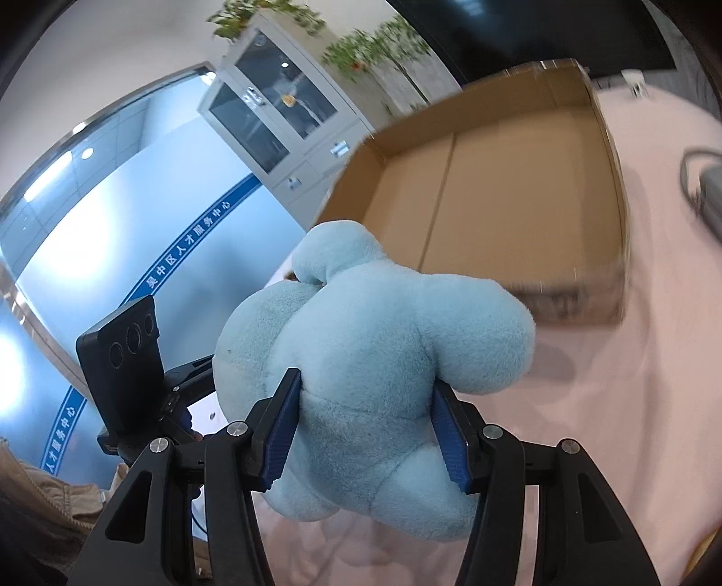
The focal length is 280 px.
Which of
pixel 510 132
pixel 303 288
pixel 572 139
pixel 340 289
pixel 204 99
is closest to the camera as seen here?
pixel 340 289

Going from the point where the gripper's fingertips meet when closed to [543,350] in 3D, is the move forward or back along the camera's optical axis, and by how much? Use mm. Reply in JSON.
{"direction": "forward", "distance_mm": 51}

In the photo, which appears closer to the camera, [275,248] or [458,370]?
[458,370]

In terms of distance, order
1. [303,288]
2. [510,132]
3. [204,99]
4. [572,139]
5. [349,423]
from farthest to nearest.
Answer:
[204,99], [510,132], [572,139], [303,288], [349,423]

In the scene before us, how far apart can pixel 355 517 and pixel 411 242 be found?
31.4 cm

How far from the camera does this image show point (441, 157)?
1.221ft

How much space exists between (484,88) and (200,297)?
58.11 inches

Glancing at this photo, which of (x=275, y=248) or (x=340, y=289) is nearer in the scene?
(x=340, y=289)

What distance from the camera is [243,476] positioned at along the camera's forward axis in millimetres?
62

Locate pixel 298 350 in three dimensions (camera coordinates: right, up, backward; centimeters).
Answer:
(-2.9, -1.7, -11.5)

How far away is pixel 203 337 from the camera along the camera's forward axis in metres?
1.30

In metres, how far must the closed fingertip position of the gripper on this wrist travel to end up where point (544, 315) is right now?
0.15

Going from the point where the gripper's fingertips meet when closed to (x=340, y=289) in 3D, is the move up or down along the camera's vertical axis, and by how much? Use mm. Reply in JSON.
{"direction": "up", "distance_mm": 45}

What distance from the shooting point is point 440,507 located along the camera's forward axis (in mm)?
78

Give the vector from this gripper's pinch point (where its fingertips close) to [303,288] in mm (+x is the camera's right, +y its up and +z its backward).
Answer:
(-35, 48, -18)

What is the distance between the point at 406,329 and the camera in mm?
106

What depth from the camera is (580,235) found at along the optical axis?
194mm

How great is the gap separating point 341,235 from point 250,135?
5.167ft

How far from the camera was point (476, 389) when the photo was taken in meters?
0.10

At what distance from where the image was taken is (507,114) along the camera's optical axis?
11.80 inches

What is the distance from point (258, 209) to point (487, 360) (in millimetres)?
1711

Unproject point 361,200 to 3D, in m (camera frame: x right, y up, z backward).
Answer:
(-0.010, 0.190, -0.461)

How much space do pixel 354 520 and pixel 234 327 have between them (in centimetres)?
18.1

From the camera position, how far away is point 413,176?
1.328ft

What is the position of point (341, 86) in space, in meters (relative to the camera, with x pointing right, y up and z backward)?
(-0.106, 0.931, -0.887)

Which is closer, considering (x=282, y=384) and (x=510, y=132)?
(x=282, y=384)

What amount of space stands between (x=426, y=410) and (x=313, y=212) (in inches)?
62.11
